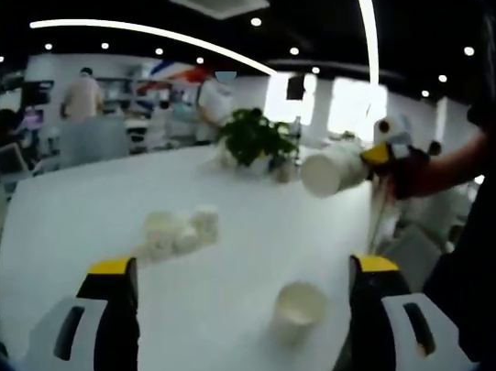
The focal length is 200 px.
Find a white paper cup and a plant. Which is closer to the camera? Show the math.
White paper cup: at (301, 303), depth ≈ 20.3 cm
Plant: at (251, 137), depth ≈ 80.0 cm
Depths: 20.3 < 80.0
Closer: white paper cup
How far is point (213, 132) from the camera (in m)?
1.63
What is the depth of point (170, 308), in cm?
25.3
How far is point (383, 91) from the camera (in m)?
3.69
